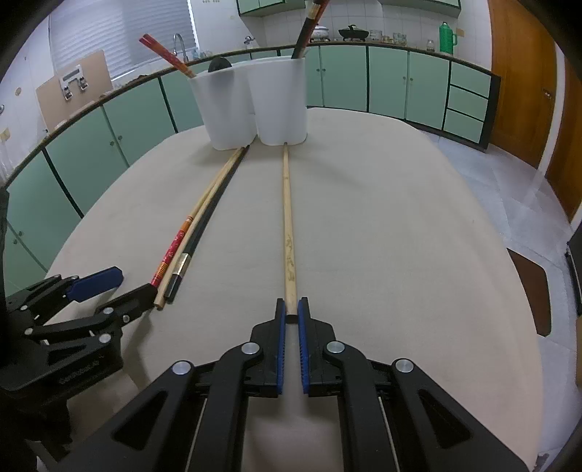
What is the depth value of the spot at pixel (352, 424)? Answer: 4.2 cm
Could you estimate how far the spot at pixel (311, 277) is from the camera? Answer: 14.1 cm
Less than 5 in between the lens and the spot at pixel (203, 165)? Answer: no
